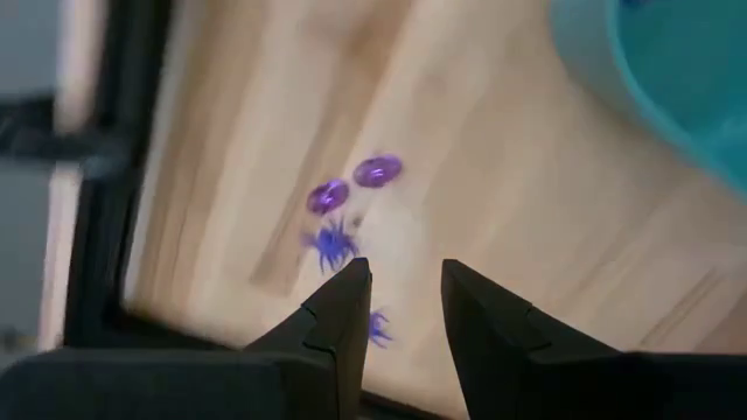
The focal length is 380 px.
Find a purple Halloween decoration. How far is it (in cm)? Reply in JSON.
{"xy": [333, 243], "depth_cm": 20.6}
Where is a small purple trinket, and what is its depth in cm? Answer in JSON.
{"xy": [379, 168], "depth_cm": 18.8}
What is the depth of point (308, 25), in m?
0.161
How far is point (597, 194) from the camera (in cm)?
19.1
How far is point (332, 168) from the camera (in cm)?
18.8
